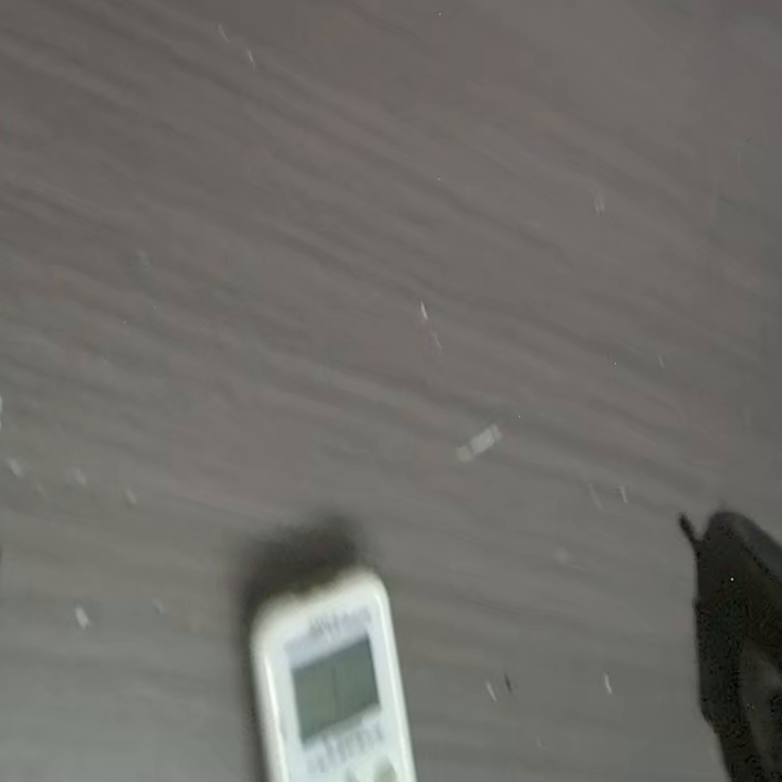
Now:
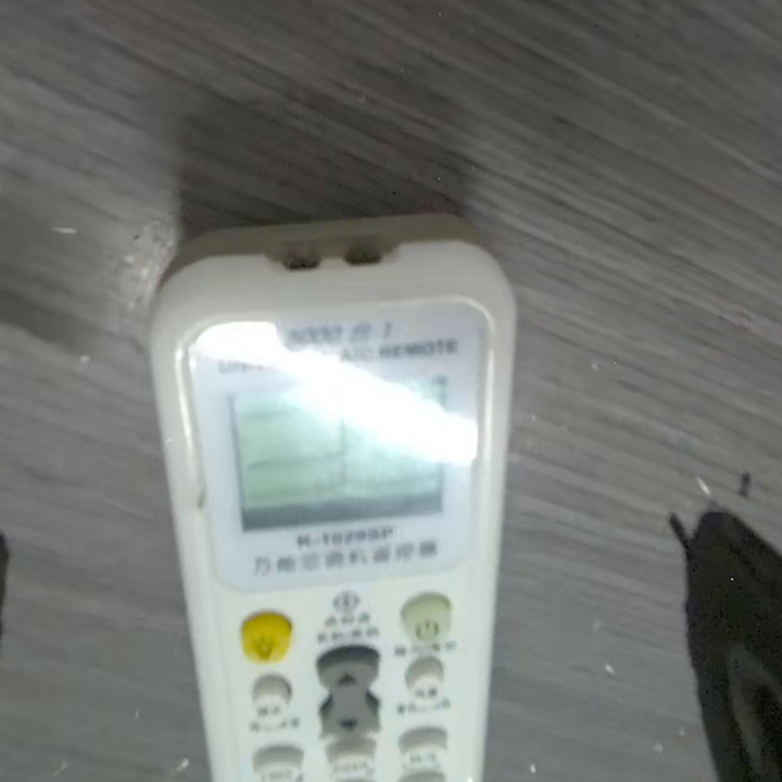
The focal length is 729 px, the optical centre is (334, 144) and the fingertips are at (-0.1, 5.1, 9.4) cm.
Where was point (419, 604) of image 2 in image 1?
[382, 774]
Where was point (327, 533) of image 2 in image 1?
[336, 737]
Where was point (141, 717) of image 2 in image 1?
out of view
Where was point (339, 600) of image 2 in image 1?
[347, 781]
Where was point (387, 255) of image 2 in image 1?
[335, 583]
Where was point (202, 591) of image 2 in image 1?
out of view
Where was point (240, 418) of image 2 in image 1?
[294, 677]
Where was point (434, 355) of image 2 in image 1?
[362, 622]
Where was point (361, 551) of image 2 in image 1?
[352, 745]
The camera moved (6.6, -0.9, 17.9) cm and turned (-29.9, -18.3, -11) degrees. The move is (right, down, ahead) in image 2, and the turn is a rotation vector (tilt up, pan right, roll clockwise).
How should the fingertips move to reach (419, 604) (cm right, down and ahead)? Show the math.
In image 1: (382, 774)
Lens distortion: small, but non-square pixels can throw off triangulation
Depth ≈ 11.7 cm
Right of the camera ≈ 1.4 cm
Down from the camera ≈ 6.9 cm
From the fingertips = (right, down, depth) - fingertips = (1.4, 6.9, 11.7) - (-0.1, 5.1, 9.4) = (1.5, 1.8, 2.3) cm
Between the fingers? no
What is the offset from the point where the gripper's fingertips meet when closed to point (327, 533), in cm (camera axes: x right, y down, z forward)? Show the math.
In image 1: (336, 737)
Lens distortion: small, but non-square pixels can throw off triangulation
Depth ≈ 11.0 cm
Right of the camera ≈ -0.1 cm
Down from the camera ≈ 5.5 cm
From the fingertips = (right, down, depth) - fingertips = (-0.1, 5.5, 11.0) - (-0.1, 5.1, 9.4) = (0.0, 0.4, 1.6) cm
Between the fingers? maybe
